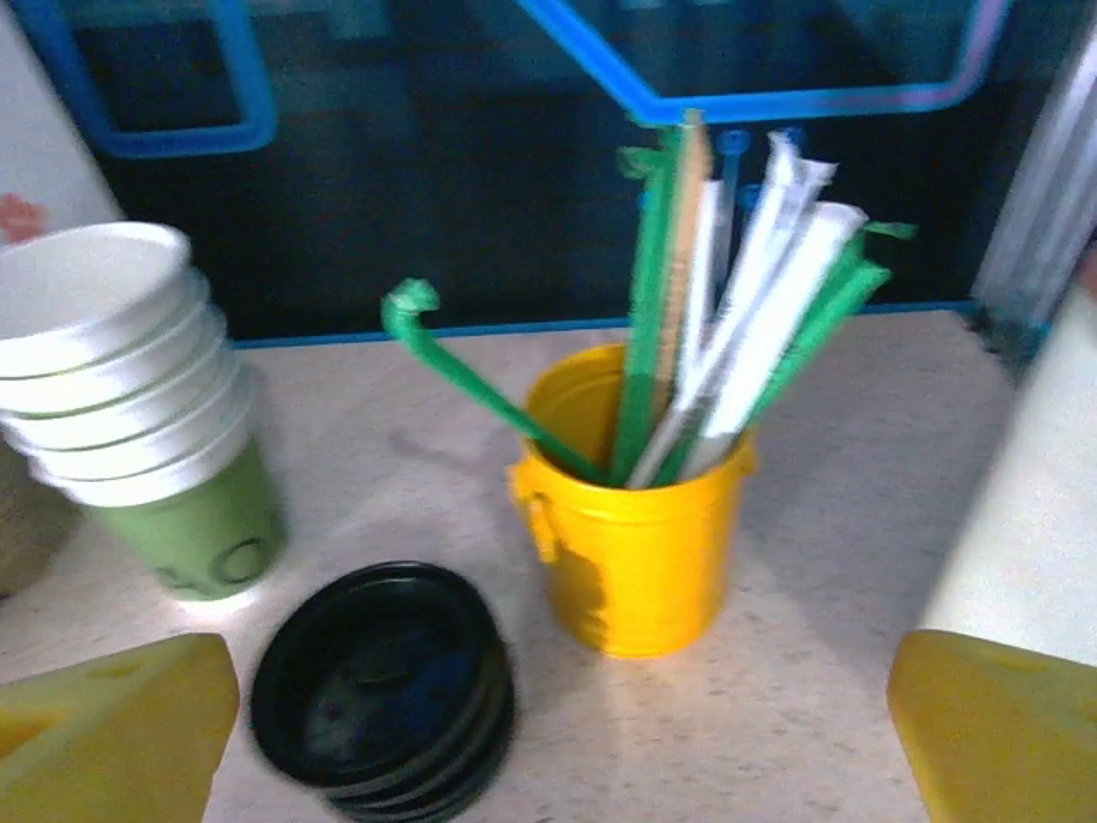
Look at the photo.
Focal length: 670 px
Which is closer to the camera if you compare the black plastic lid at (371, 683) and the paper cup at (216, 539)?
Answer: black plastic lid
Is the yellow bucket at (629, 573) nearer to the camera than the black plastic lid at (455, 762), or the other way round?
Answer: black plastic lid
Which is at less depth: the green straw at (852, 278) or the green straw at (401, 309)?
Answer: green straw at (401, 309)
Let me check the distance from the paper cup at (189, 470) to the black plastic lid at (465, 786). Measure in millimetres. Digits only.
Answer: 169
